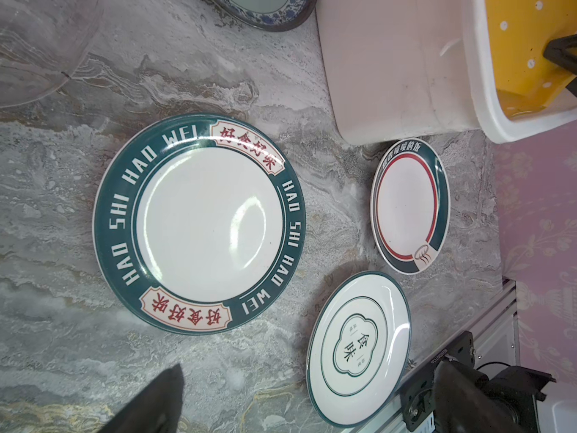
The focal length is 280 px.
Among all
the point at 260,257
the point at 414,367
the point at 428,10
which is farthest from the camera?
the point at 414,367

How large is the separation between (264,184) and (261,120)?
6.1 centimetres

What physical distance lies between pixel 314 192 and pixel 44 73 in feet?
0.80

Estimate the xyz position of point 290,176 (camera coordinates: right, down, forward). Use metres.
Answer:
(0.003, -0.038, 0.294)

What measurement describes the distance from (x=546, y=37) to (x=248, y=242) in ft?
1.14

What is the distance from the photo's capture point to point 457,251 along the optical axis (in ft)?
1.61

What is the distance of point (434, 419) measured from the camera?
0.47m

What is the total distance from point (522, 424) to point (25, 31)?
603 millimetres

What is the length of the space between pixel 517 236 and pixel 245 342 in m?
0.63

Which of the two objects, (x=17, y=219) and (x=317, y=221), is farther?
(x=317, y=221)

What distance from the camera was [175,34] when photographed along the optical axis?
0.25 m

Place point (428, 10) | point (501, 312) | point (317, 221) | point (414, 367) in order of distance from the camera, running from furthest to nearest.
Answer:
point (501, 312) > point (414, 367) > point (317, 221) > point (428, 10)

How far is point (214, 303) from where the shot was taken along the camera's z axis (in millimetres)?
267

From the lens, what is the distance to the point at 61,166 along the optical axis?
21.9 centimetres

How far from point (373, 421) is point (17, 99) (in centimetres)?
49.4

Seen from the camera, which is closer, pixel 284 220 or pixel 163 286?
pixel 163 286

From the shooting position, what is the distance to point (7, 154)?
0.671 ft

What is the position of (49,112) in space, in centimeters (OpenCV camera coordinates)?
(-16.8, -6.9, 21.5)

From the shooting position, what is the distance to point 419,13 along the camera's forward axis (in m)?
0.21

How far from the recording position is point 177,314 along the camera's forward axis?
0.25 meters

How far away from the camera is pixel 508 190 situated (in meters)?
0.59

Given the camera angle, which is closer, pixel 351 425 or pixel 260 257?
pixel 260 257

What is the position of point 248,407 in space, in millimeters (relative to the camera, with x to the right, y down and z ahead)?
(-39, 184, 295)
